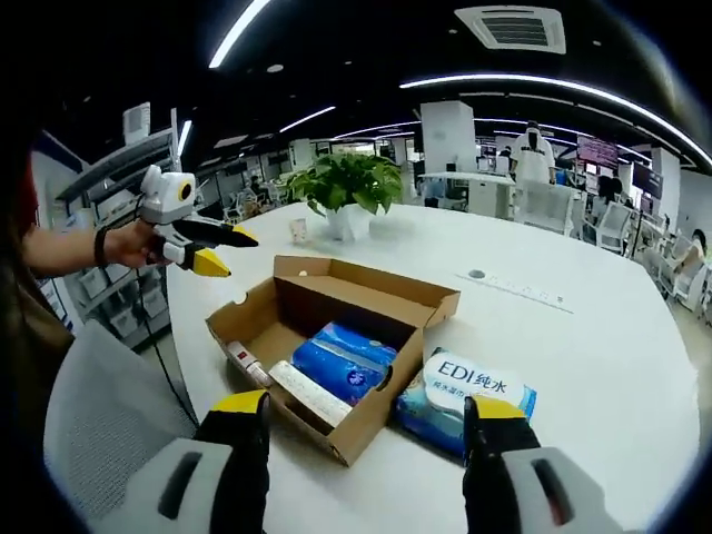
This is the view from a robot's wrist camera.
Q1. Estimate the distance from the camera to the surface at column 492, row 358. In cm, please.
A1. 29.8

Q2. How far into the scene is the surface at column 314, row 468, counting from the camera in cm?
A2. 19.3

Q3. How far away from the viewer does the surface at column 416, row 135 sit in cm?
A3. 494.5

